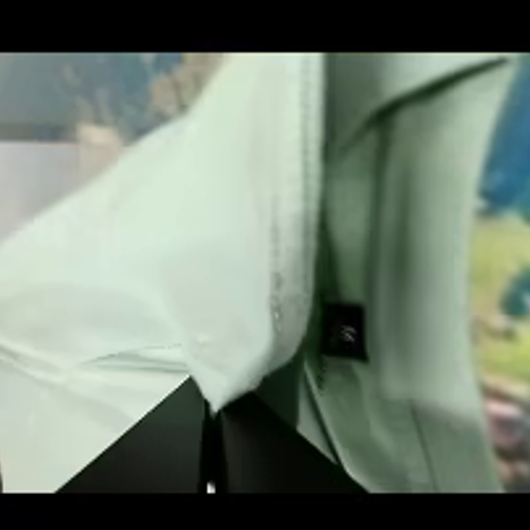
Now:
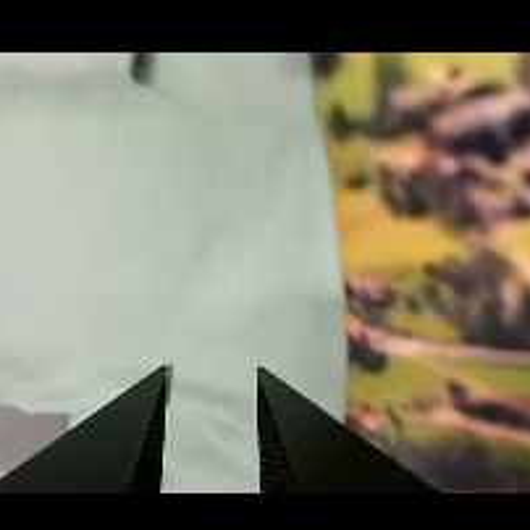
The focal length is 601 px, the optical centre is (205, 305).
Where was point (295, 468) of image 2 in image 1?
on the gripper
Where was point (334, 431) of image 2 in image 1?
on the gripper
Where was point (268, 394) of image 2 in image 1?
on the gripper
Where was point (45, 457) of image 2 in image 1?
on the gripper
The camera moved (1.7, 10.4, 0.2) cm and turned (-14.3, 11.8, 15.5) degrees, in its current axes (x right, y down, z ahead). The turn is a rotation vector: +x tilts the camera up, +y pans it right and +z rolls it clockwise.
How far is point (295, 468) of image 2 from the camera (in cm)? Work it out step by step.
Same point in image 1: it moves with the camera, so can't triangulate
Depth: about 11.9 cm
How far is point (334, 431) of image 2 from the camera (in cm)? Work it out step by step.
Same point in image 1: it moves with the camera, so can't triangulate
Depth: about 12.4 cm
